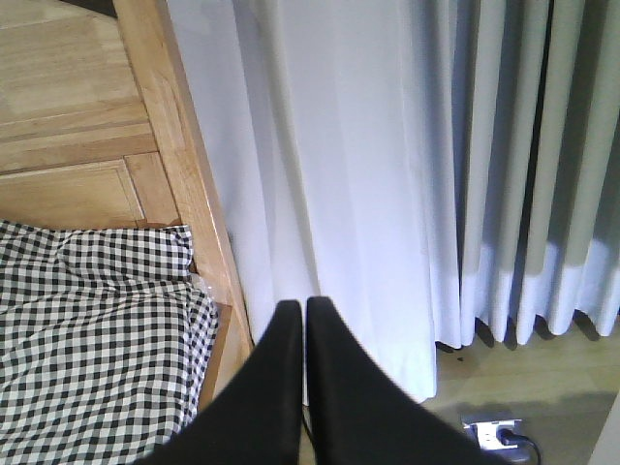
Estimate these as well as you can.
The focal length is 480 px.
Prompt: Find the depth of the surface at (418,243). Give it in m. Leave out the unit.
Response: 0.978

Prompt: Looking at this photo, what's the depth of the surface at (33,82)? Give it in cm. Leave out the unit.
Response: 77.5

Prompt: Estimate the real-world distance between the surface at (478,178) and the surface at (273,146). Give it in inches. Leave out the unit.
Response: 17.7

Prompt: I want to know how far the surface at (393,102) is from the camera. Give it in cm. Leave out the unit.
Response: 87.3

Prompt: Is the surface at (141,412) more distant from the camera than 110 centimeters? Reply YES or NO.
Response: NO

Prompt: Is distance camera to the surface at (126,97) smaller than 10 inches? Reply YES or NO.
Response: NO

